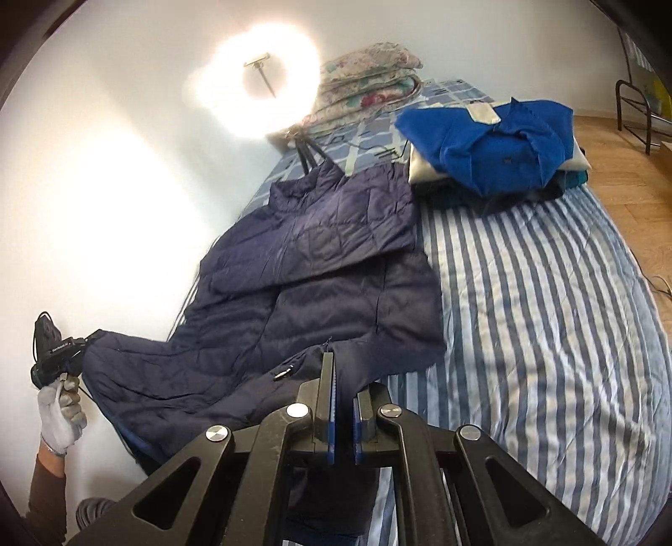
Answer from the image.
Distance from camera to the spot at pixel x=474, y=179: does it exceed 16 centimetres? yes
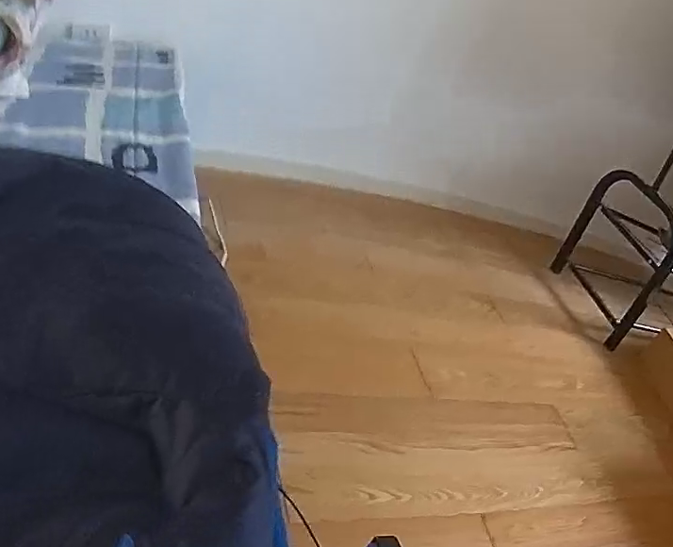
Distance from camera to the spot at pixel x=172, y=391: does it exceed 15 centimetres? yes
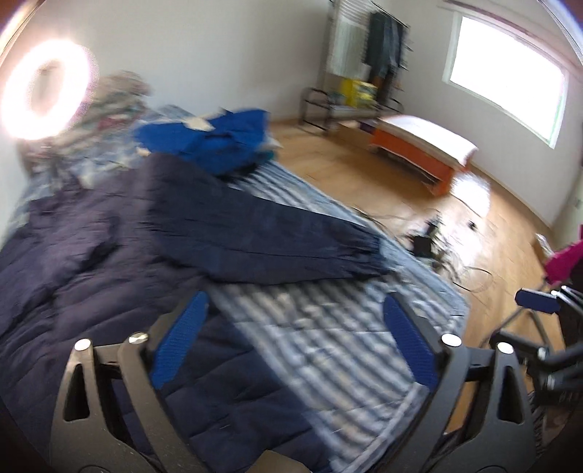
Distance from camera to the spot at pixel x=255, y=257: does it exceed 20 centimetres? yes
